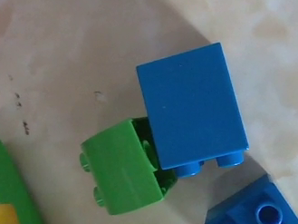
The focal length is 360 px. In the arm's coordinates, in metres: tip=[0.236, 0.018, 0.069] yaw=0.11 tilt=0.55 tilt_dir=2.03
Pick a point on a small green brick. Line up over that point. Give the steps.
Small green brick: pixel (122, 166)
Spot straight below the gripper: (200, 178)
Error right in the picture ~ -0.024 m
Error up in the picture ~ 0.009 m
Picture right, in the arm's axes = (cos(yaw), sin(yaw)) = (cos(0.11), sin(0.11)) = (0.994, 0.110)
Picture up, in the arm's axes = (-sin(yaw), cos(yaw)) = (-0.110, 0.994)
Move = error right * picture right + error up * picture up = -0.024 * (0.994, 0.110) + 0.009 * (-0.110, 0.994) = (-0.025, 0.006) m
Target = tip + move = (0.236, 0.018) + (-0.025, 0.006) = (0.211, 0.024) m
Length of the move = sqrt((-0.025)**2 + 0.006**2) = 0.026 m
Already lined up (within 0.02 m)? 0.026 >= 0.02, so no
